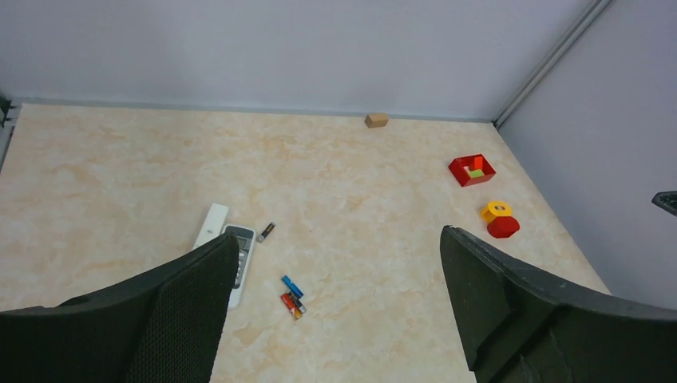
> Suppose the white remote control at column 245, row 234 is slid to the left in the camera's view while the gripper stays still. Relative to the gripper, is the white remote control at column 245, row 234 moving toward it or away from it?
away from it
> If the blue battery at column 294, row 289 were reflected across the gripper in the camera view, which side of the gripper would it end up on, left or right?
right
